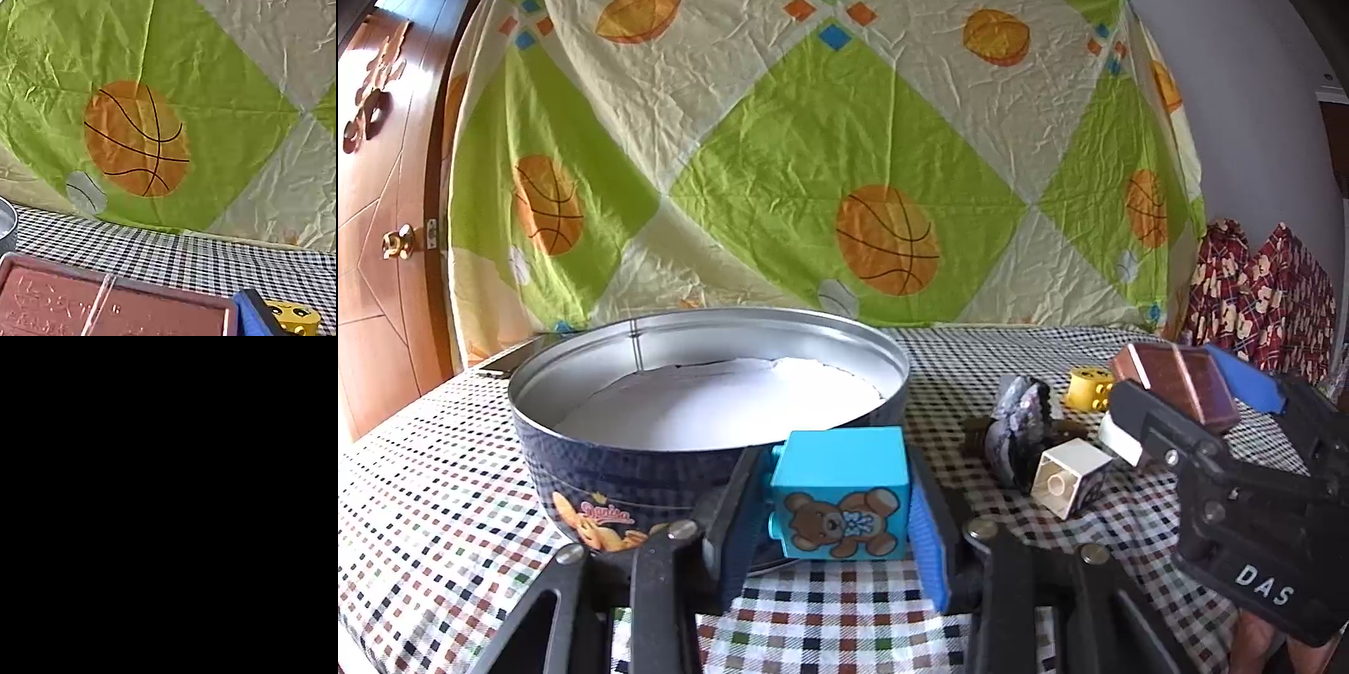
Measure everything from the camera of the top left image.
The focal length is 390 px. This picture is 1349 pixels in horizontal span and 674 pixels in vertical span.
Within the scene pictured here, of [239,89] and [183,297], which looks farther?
[239,89]

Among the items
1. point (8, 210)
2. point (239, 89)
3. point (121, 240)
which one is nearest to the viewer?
point (8, 210)

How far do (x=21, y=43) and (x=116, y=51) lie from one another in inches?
5.52

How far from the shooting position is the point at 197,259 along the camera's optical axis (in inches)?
19.10

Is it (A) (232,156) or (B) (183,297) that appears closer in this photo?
(B) (183,297)

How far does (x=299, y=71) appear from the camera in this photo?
0.538m

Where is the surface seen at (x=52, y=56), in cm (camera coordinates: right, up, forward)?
(-15.9, 16.1, 52.1)

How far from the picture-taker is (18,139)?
55.1 cm

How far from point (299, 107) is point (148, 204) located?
0.869ft

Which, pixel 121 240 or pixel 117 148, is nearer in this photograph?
pixel 121 240

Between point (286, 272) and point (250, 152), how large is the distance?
0.577ft

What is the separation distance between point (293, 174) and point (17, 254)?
508 millimetres

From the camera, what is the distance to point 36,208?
0.569 meters

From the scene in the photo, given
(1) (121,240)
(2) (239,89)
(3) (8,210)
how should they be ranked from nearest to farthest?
(3) (8,210) → (1) (121,240) → (2) (239,89)

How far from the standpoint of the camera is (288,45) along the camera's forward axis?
1.747 feet

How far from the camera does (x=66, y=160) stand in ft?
1.826

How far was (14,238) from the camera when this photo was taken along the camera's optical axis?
0.915 feet

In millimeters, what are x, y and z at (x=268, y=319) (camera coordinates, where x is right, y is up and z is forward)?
(28, -40, 97)

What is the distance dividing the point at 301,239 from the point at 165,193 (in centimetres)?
22.8

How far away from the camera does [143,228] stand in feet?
1.885

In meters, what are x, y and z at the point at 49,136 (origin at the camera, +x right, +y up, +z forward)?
(-0.170, 0.047, 0.546)

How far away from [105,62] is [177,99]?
112 mm

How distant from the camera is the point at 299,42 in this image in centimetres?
53.3
